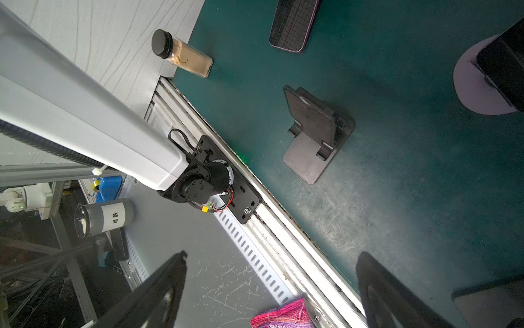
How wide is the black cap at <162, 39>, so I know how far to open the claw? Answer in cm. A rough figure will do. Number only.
4

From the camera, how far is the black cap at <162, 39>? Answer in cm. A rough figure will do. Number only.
32

